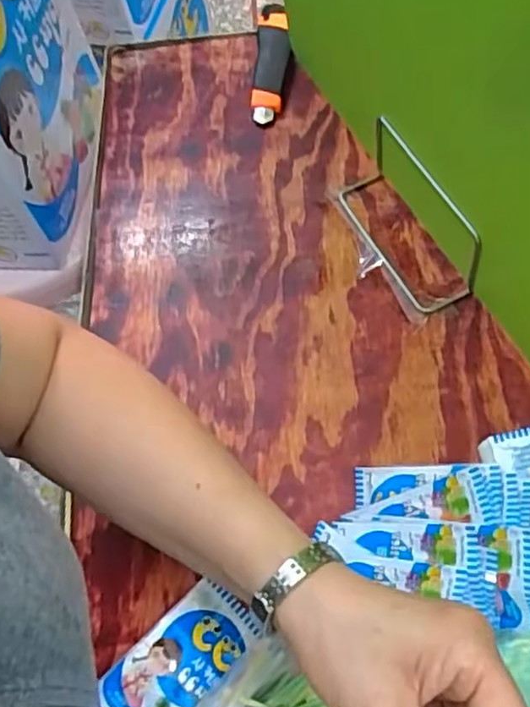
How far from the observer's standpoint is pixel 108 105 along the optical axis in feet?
2.371

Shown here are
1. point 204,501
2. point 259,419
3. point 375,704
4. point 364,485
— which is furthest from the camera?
point 259,419

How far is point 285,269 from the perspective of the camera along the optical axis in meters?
0.588

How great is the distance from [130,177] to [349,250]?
22.9 cm

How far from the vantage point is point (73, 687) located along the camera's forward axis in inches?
10.97

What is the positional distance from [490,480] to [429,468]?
0.044 metres

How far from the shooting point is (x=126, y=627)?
1.547 feet

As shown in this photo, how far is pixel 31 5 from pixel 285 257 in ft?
1.503

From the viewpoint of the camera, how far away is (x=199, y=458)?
0.353m

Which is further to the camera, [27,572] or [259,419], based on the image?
[259,419]

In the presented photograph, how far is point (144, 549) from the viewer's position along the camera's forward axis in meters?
0.487

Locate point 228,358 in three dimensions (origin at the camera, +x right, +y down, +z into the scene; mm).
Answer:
(-27, 3, 554)

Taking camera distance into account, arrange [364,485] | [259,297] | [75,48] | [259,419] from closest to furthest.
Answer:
[364,485] → [259,419] → [259,297] → [75,48]

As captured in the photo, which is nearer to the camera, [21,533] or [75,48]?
[21,533]

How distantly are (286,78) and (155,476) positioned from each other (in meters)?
0.505

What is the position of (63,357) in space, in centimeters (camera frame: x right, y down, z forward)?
(-10.7, 0.1, 37.8)

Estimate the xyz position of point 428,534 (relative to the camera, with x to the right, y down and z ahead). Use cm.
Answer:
(10.3, 11.2, 41.3)

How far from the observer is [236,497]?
1.107 ft

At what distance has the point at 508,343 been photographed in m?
0.523

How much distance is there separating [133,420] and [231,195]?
33.4 cm

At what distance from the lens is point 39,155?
803 millimetres

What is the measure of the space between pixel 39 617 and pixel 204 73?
613 mm

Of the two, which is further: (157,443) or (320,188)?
(320,188)
